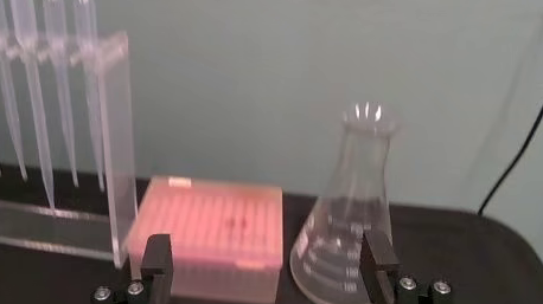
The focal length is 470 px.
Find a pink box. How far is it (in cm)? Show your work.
Location: (223, 226)
Opposite edges: (131, 232), (281, 247)
Span in pixels = sqrt((281 - 131)^2 + (247 - 232)^2) = 151 px
Physical span: about 11.4 cm
Distance = focal length * physical span / span in pixels = 470 * 11.4 / 151 = 35.5 cm
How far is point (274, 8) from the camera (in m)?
0.713
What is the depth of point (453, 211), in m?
0.468
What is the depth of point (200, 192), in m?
0.399
